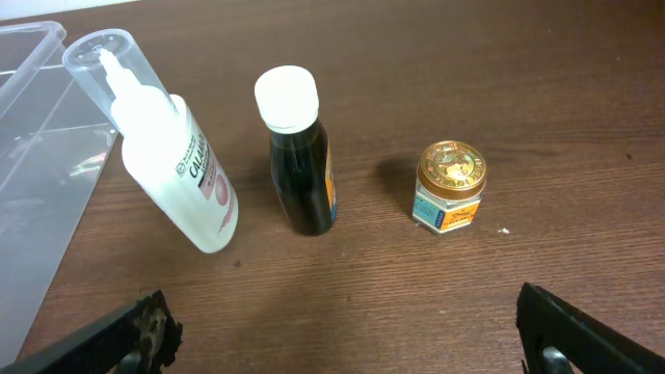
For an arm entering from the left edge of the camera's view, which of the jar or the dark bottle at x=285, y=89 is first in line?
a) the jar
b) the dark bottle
b) the dark bottle
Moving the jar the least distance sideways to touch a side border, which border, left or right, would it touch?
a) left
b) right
b) right
